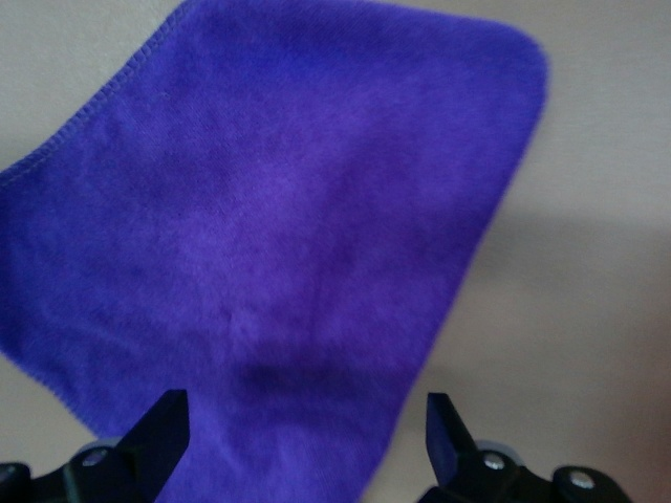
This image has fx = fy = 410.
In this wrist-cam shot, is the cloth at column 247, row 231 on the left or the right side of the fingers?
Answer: From what I can see, left.
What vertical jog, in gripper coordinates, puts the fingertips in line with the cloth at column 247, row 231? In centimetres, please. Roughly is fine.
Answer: Move the gripper 7 cm up.
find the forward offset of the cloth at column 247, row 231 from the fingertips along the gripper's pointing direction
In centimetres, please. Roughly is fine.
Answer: Something like 2 cm.
